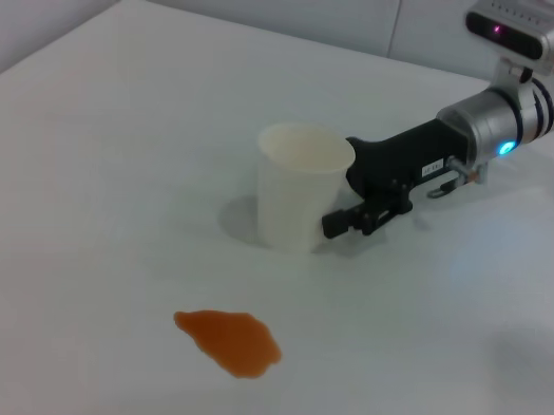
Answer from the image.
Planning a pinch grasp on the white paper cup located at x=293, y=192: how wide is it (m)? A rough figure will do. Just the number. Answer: 0.06
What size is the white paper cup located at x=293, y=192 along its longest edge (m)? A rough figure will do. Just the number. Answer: 0.10
